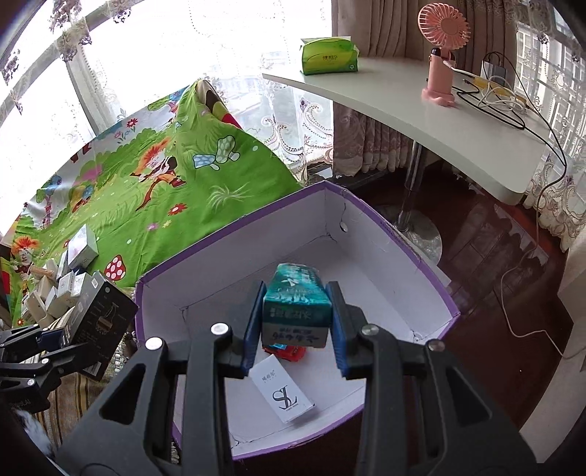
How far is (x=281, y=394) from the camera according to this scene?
206 mm

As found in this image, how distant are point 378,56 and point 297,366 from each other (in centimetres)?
96.2

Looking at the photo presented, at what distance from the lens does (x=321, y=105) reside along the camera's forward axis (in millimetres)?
882

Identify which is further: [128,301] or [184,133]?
[184,133]

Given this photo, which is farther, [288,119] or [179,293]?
[288,119]

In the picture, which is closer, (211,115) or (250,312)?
(250,312)

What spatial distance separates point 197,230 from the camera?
0.290 m

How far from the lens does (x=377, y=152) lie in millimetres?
1016

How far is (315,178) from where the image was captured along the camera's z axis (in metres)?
1.145

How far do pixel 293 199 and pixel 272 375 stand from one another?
22.5 centimetres

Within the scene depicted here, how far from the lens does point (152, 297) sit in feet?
0.834

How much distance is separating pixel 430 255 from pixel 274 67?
95.3cm

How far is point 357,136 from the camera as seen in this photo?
0.933 m

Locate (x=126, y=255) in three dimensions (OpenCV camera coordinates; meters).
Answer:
(-0.273, 0.045, 0.285)

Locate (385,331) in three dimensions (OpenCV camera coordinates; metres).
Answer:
(0.035, 0.041, 0.077)

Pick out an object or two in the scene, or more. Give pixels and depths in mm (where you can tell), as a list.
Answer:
- pink handheld fan (441, 51)
- flat white carton (284, 393): 207 mm
- glossy teal carton (296, 304): 97 mm

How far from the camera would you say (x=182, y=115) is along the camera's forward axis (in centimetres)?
45.6

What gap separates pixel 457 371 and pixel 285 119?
872 mm
